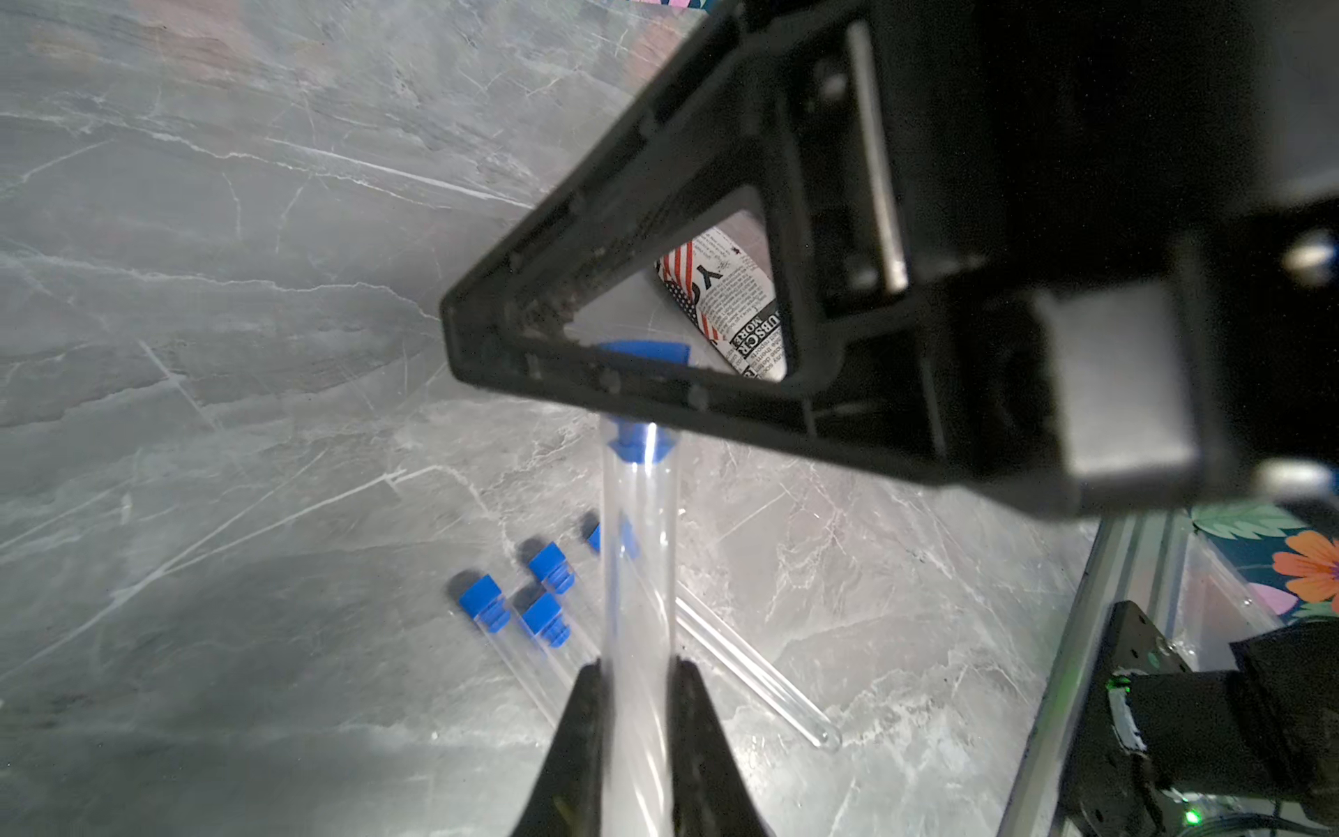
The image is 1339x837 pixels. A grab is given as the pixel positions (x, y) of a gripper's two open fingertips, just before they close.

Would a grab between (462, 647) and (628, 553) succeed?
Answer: No

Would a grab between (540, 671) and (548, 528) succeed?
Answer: Yes

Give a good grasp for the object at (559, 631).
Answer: [[527, 520], [570, 684]]

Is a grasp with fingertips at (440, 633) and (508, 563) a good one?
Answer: Yes

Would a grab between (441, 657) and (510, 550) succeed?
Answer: Yes

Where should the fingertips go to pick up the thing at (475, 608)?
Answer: [[474, 528], [497, 697]]

